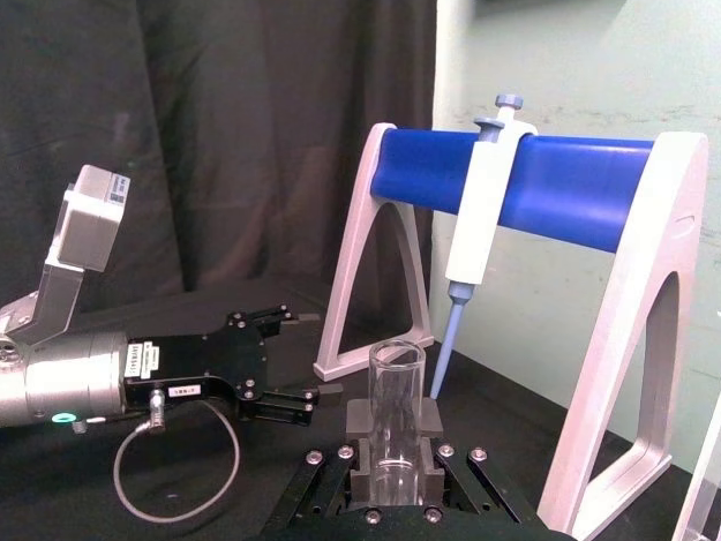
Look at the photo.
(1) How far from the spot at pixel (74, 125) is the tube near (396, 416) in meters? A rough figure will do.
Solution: 0.64 m
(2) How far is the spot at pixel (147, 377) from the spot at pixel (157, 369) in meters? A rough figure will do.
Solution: 0.01 m
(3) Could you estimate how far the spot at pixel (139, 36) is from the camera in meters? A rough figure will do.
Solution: 0.60 m
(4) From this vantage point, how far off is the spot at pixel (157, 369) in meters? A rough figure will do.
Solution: 0.31 m
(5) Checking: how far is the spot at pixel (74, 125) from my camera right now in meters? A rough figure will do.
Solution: 0.59 m
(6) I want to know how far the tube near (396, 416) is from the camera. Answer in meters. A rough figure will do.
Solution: 0.14 m
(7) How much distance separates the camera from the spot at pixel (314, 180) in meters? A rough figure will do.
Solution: 0.82 m
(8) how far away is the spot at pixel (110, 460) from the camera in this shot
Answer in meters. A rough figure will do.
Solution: 0.39 m
